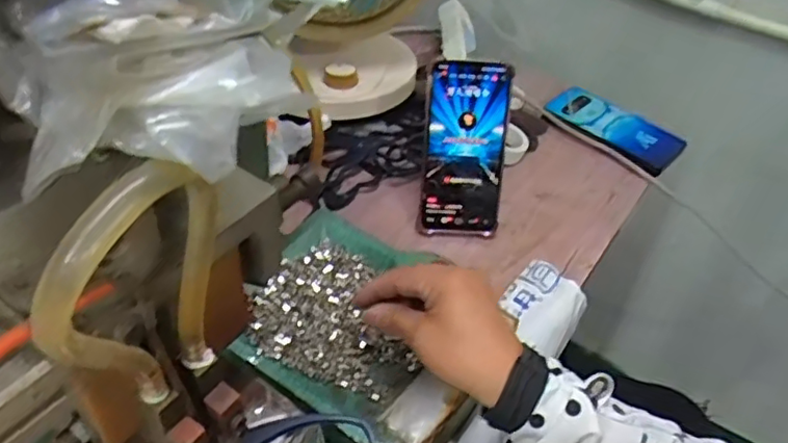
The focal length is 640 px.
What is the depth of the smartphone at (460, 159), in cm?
60.6
